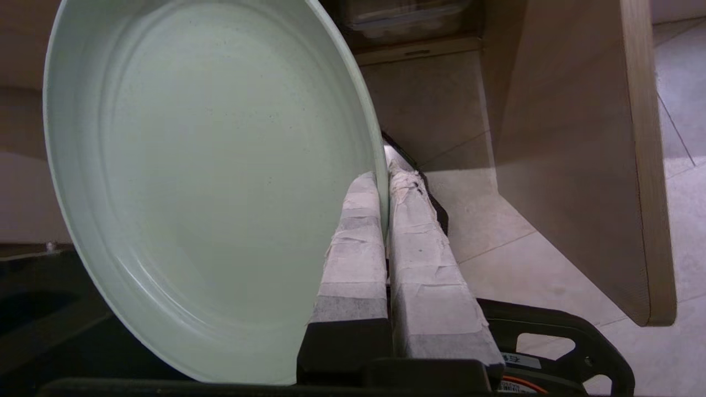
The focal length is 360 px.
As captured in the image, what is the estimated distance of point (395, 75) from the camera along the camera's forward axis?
1132 mm

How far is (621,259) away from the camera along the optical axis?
0.27 m

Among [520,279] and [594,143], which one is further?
[520,279]

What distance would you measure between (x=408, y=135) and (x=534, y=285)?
0.61 meters

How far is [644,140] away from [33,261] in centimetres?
52.5

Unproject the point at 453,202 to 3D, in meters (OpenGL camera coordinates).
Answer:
(0.311, -0.011, -1.131)

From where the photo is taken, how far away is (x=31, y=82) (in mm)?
920

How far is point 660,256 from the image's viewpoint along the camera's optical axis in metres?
0.23

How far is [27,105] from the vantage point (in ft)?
3.39

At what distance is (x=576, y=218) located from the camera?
362 millimetres

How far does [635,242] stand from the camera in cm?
24.6

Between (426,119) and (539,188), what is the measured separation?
65.8cm

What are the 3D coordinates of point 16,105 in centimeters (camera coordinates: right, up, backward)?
(-96.8, 26.7, -101.5)

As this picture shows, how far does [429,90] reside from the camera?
110.6cm

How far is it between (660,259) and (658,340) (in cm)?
108.9

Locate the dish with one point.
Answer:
(209, 182)

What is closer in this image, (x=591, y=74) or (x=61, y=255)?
(x=591, y=74)

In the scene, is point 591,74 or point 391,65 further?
point 391,65
